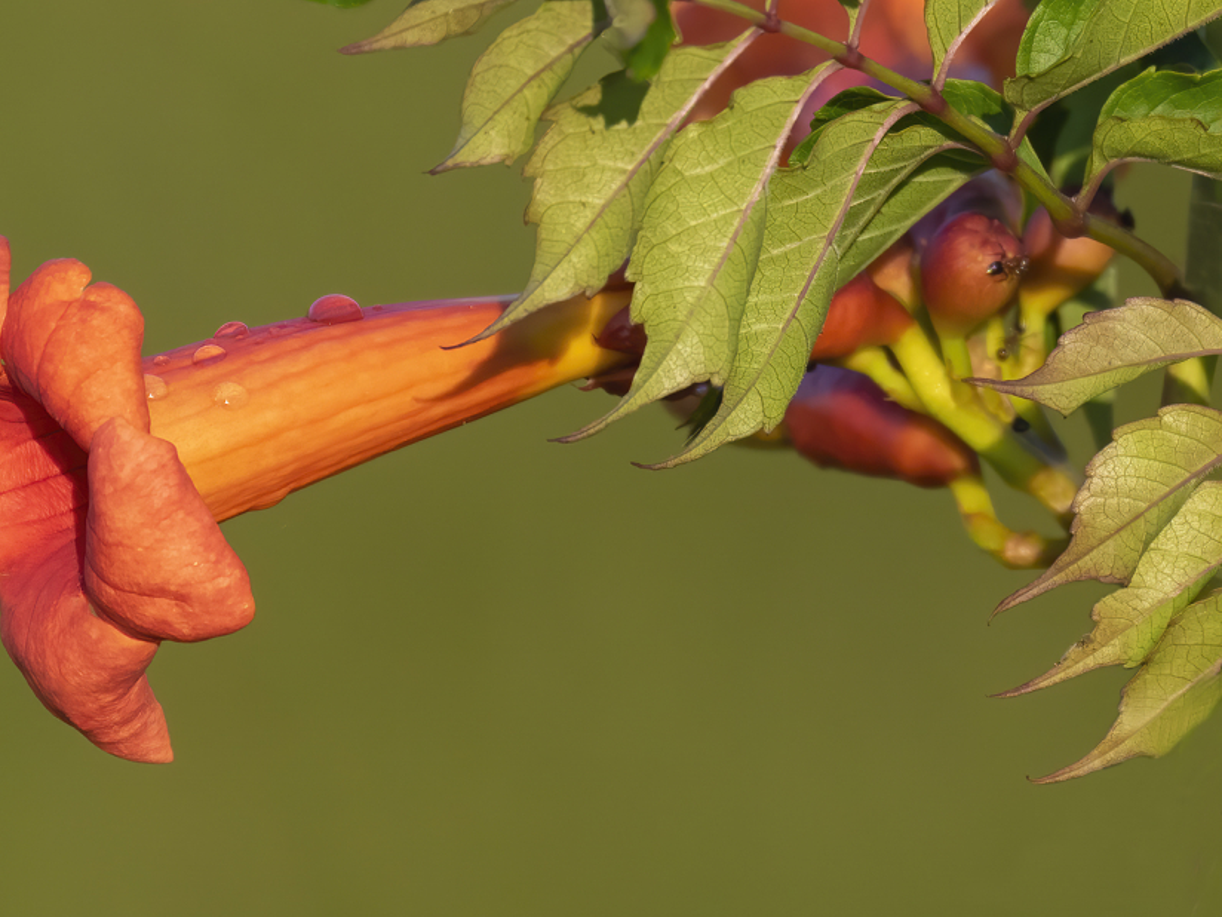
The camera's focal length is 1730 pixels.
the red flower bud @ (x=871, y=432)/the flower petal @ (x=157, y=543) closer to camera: The flower petal
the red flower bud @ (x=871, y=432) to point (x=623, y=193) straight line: 0.062 m
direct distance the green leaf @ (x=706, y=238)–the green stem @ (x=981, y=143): 0.027 m
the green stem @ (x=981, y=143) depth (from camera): 0.152 m
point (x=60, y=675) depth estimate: 0.159 m
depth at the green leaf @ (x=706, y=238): 0.147 m
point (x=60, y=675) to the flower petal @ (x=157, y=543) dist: 0.022 m
